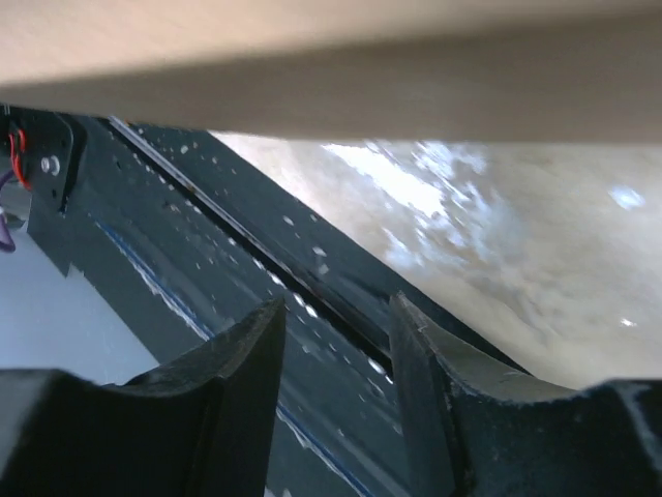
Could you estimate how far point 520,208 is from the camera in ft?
0.491

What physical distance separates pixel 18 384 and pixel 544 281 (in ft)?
0.508

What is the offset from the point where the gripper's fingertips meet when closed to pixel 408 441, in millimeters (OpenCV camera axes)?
(20, 31, -43)

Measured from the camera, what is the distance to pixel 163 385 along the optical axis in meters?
0.068

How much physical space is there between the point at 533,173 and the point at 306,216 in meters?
0.103

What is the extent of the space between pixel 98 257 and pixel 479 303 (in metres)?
0.264

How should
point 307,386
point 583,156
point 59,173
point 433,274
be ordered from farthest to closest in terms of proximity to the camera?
point 59,173
point 307,386
point 433,274
point 583,156

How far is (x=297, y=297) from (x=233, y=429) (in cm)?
13.2

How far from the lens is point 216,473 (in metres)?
0.070

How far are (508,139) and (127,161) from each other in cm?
23.1

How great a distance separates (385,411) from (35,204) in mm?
319

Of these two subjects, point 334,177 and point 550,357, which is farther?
point 334,177

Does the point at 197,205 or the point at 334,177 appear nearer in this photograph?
the point at 334,177

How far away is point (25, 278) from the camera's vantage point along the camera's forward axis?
1.190 ft

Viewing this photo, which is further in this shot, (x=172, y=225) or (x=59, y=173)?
(x=59, y=173)

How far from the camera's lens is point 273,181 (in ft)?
0.684

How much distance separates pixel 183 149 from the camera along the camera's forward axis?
23.8cm

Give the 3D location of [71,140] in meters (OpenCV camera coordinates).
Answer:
(-0.186, -0.080, 0.280)

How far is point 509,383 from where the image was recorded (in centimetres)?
6.9

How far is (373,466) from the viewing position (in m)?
0.197

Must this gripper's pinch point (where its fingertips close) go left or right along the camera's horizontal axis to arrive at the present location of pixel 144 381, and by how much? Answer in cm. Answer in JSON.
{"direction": "left", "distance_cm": 3.3}

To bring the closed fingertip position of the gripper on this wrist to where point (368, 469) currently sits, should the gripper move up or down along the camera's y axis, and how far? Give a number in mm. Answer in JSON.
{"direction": "down", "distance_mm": 87}

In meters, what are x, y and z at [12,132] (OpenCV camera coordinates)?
(-0.250, -0.094, 0.308)

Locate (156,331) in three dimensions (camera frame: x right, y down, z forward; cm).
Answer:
(-12.1, 5.1, 26.9)

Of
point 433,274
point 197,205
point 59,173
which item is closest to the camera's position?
point 433,274

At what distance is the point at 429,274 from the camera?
0.172 m

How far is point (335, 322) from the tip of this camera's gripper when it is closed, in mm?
53
